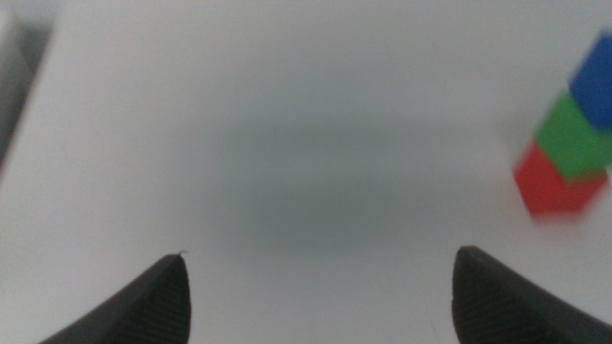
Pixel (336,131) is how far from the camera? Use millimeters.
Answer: around 463 mm
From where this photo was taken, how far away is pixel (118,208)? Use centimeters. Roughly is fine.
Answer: around 38 cm
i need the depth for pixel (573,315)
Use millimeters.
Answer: around 81 mm
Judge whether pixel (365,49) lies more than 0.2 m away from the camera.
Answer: yes
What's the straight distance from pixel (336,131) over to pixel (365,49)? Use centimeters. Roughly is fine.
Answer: around 16 cm
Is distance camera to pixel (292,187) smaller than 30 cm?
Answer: no
